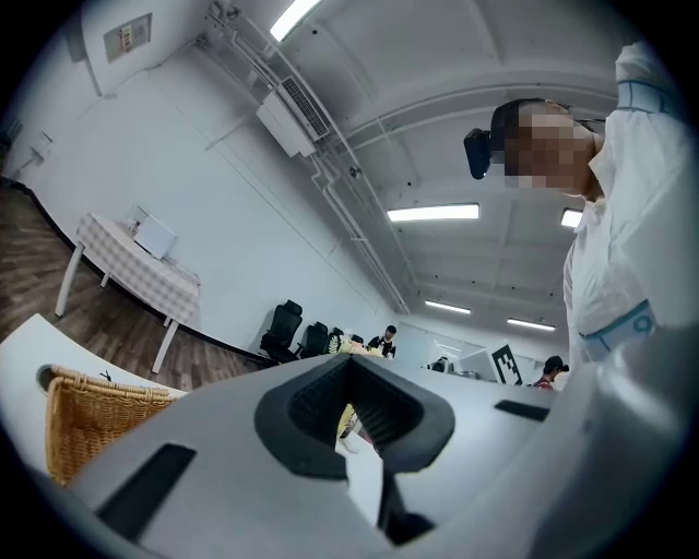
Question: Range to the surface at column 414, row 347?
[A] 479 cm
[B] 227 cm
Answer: A

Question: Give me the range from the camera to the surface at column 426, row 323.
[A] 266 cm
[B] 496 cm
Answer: B

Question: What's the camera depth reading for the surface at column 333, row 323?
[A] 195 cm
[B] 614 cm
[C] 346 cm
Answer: C

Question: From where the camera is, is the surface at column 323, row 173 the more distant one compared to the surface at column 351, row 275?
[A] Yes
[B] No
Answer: B

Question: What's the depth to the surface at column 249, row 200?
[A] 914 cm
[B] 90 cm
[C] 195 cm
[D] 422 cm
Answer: C

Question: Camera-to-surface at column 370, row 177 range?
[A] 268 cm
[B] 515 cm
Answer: A

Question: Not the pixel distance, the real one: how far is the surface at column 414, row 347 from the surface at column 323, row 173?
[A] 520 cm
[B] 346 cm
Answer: A

